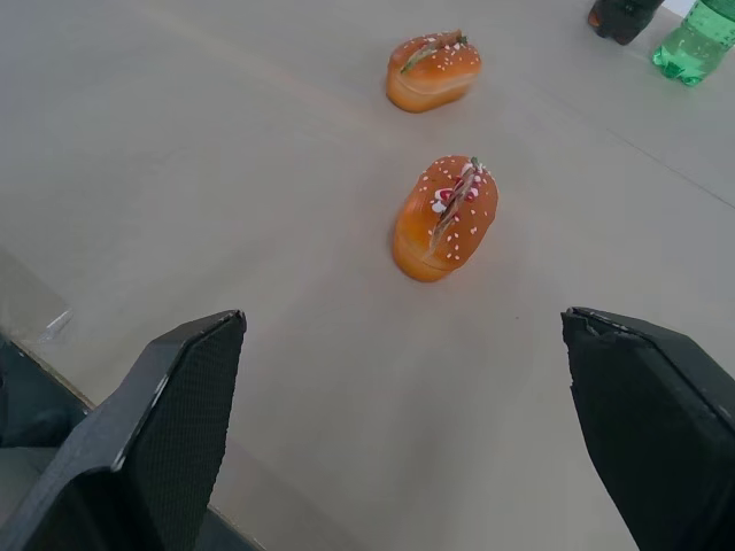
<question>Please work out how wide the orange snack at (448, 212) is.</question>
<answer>0.044 m.</answer>
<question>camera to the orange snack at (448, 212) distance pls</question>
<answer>0.226 m.</answer>
